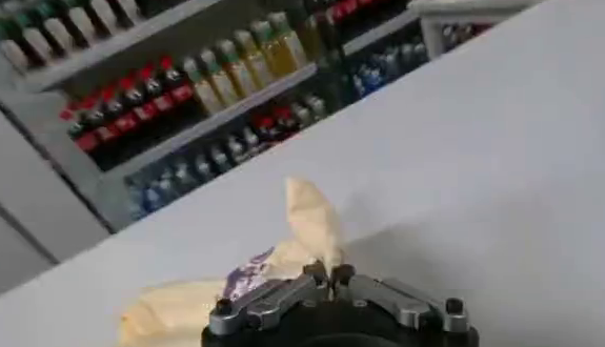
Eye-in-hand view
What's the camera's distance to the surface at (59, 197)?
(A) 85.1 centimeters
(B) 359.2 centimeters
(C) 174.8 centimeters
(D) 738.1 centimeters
C
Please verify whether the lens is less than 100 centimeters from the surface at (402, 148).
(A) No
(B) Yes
B
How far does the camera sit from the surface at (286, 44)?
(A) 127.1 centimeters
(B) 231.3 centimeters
A
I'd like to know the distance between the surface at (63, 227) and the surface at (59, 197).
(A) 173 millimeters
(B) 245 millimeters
A
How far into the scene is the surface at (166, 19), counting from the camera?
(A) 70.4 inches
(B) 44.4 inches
B
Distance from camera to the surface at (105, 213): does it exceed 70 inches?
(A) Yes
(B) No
B
